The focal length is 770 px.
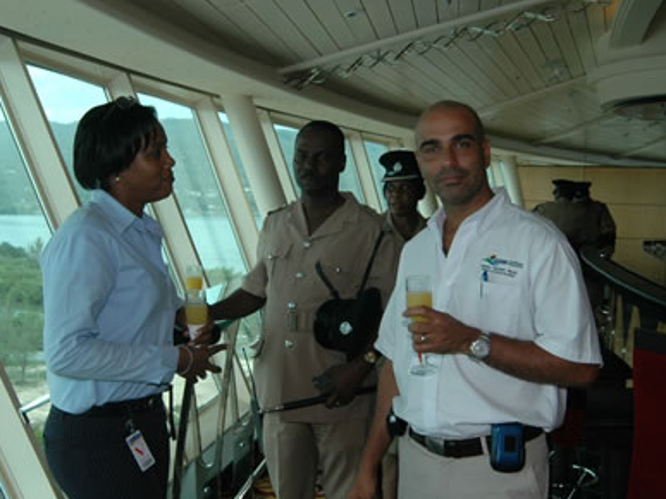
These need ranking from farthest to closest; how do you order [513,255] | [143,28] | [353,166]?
[353,166] > [143,28] > [513,255]

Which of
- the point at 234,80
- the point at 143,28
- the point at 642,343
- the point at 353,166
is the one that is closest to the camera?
the point at 642,343

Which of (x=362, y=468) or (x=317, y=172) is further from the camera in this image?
(x=317, y=172)

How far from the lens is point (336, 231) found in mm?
2956

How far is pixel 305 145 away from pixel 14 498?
217 cm

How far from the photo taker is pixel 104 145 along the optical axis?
220 centimetres

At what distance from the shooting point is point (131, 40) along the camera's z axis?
5.35 meters

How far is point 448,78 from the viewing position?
1005cm

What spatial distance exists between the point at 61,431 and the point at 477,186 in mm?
1278

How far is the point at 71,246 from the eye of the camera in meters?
2.00

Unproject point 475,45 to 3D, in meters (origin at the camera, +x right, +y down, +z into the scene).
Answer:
(1.53, -2.18, 8.23)

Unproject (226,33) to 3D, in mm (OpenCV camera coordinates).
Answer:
(-893, -1815, 6551)

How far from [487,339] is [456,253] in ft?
1.02

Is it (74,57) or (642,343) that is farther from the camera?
(74,57)

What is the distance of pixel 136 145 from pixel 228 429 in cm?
210

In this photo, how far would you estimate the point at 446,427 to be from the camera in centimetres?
193

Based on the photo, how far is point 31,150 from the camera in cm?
488

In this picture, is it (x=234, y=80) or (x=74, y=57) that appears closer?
(x=74, y=57)

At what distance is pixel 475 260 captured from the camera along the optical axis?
6.62 feet

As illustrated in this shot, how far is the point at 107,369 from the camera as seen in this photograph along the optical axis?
1.98m

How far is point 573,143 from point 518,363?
54.3 feet

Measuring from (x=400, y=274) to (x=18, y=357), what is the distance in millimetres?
2680

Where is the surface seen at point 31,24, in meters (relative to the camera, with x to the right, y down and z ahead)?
(-1.79, -1.34, 4.69)
